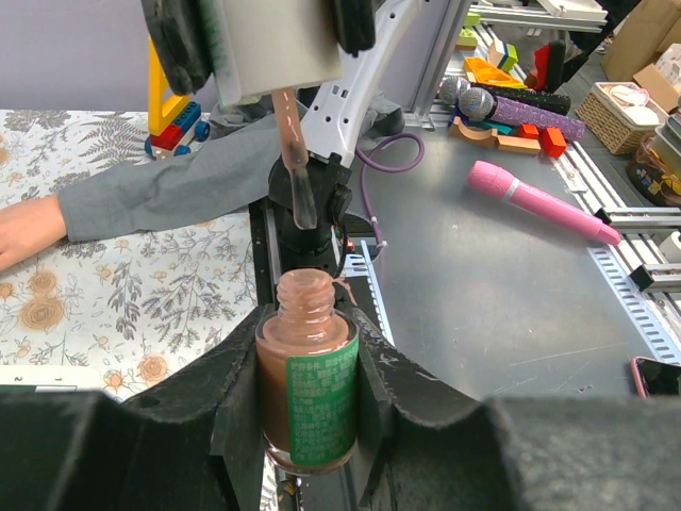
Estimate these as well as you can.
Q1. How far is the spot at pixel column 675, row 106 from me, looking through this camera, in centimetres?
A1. Around 239.3 centimetres.

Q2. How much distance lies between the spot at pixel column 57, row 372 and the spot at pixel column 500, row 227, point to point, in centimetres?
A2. The distance is about 59.7 centimetres.

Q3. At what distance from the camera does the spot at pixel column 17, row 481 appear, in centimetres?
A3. I'd say 2.9 centimetres.

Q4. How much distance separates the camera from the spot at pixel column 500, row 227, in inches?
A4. The camera is 27.1 inches from the spot at pixel column 500, row 227.

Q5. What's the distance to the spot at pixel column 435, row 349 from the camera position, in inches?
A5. Roughly 21.1 inches from the viewpoint.

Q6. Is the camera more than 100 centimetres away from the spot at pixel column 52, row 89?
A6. no

